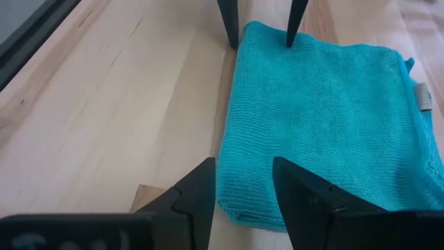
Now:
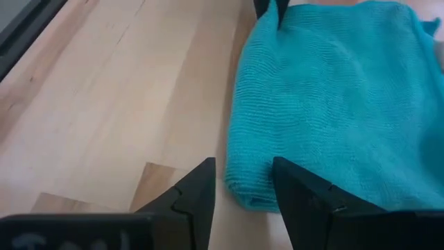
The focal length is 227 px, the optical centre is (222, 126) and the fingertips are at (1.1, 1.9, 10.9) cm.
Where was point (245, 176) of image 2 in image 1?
[234, 193]
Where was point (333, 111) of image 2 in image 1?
[318, 138]
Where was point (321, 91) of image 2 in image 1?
[308, 119]
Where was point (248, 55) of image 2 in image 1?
[241, 80]
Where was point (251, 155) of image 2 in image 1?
[241, 174]
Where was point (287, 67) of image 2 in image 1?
[278, 94]
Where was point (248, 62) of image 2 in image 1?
[242, 87]
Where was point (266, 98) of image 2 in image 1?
[258, 122]
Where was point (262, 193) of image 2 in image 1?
[250, 209]
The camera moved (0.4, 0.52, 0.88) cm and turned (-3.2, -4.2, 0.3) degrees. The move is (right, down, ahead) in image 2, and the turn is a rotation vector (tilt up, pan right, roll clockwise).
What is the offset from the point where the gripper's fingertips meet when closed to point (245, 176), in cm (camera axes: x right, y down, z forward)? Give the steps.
In image 1: (234, 193)
Lens distortion: small
Corrected for the turn = (234, 193) rotated by (3.2, 4.2, -0.3) degrees = (251, 180)
Shift in x = 251 - 245 = 6 px, too small to triangulate
Estimated depth ≈ 11.0 cm
Right of the camera = (x - centre x) · depth / focal length = (245 - 222) · 11.0 / 227 = 1.1 cm
Down from the camera = (y - centre y) · depth / focal length = (176 - 126) · 11.0 / 227 = 2.4 cm
From the fingertips = (right, down, depth) - fingertips = (1.1, 2.4, 11.0) - (1.1, 1.9, 10.9) = (0.0, 0.5, 0.1) cm
Between the fingers? yes
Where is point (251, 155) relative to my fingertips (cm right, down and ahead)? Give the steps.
In image 1: (241, 174)
Lens distortion: small
Corrected for the turn = (241, 174) rotated by (3.2, 4.2, -0.3) degrees = (258, 161)
Shift in x = 258 - 251 = 7 px, too small to triangulate
Estimated depth ≈ 11.5 cm
Right of the camera = (x - centre x) · depth / focal length = (251 - 222) · 11.5 / 227 = 1.5 cm
Down from the camera = (y - centre y) · depth / focal length = (155 - 126) · 11.5 / 227 = 1.5 cm
From the fingertips = (right, down, depth) - fingertips = (1.5, 1.5, 11.5) - (1.1, 1.9, 10.9) = (0.4, -0.4, 0.6) cm
Between the fingers? maybe
